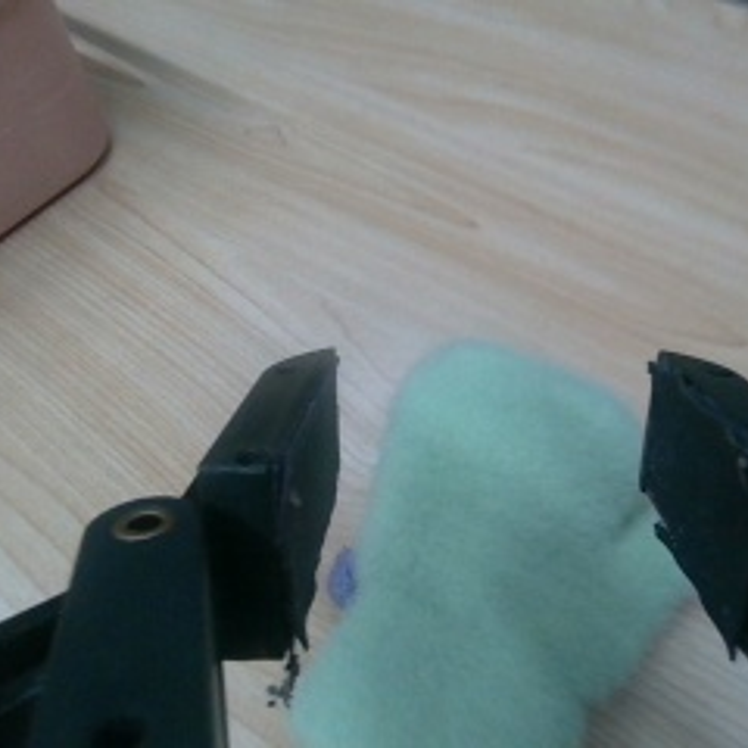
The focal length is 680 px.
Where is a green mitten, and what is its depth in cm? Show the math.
Position in the image: (522, 581)
Endpoints: (362, 533), (650, 633)
Size in pixels = √((650 − 362)² + (633 − 533)²) = 305 px
Physical size ≈ 7.0 cm
Distance from the camera = focal length × physical size / size in pixels = 680 × 7.0 / 305 = 15.6 cm
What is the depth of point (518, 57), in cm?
30.0
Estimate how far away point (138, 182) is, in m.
0.27
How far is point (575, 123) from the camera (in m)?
0.27
